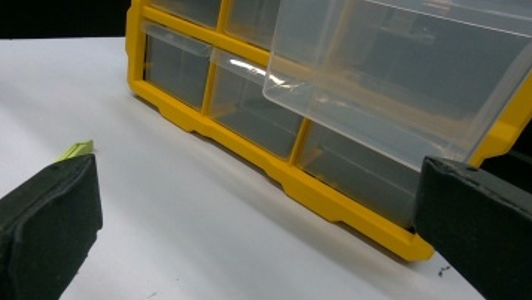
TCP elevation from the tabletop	12.8 cm
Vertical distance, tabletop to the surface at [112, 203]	0.0 cm
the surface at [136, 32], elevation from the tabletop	8.8 cm
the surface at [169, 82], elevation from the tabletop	4.2 cm
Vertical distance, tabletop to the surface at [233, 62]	10.2 cm
